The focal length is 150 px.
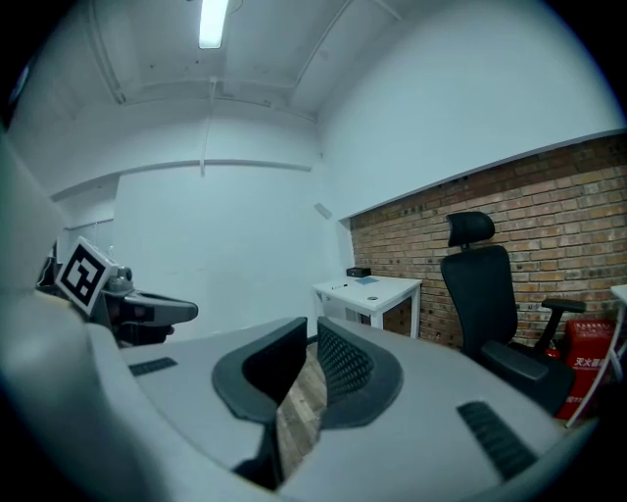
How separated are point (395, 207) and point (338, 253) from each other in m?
0.77

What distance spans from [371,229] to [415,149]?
0.84 metres

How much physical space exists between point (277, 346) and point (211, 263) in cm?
148.4

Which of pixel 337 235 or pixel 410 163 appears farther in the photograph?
pixel 337 235

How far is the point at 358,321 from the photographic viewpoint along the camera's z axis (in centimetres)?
164.5

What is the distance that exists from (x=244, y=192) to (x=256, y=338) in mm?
1617

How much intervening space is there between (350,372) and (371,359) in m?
0.02

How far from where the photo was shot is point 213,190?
126.9 cm

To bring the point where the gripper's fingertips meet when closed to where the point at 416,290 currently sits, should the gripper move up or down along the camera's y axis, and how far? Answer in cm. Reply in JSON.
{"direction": "down", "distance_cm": 29.0}

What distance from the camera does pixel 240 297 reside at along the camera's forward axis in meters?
1.31

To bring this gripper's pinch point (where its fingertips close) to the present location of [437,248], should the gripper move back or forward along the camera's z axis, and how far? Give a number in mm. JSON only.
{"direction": "forward", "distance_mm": 782}

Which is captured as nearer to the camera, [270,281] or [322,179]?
[270,281]

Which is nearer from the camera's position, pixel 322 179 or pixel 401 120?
pixel 401 120

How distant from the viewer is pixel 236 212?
1.36m

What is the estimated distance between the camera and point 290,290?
1.53 metres

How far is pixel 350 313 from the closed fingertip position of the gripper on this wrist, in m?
1.80

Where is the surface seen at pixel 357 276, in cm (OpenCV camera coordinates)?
(46.6, 31.0, 150.5)

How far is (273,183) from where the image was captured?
1.55 m

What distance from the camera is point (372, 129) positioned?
42.04 inches

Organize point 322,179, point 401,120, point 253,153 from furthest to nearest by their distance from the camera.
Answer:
point 322,179 → point 253,153 → point 401,120

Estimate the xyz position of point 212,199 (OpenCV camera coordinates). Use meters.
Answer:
(-0.988, -0.462, 1.262)

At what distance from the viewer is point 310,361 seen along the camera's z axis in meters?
1.27

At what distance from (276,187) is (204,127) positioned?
114.3 cm

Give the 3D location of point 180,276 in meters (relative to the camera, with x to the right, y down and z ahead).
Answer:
(-1.210, 0.280, 1.083)

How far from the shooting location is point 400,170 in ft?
3.09

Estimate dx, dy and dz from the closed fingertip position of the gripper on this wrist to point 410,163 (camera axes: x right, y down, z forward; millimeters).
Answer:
(702, -642, 749)

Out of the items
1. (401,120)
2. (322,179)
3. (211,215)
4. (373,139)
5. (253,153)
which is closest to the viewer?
(401,120)
